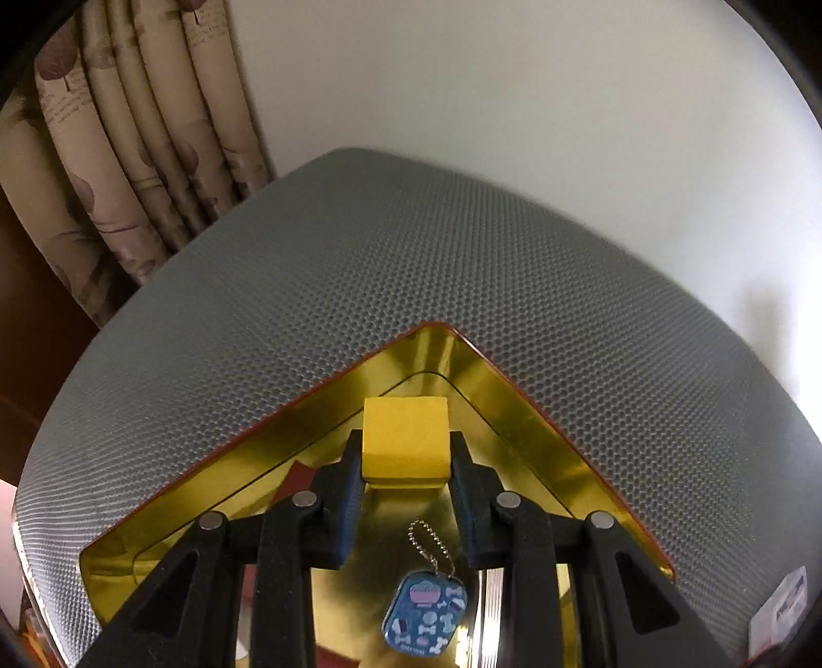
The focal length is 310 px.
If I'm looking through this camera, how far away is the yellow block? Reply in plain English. The camera is separated from the yellow block by 4.1 inches.
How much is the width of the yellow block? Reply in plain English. The real width of the yellow block is roughly 1.2 inches.
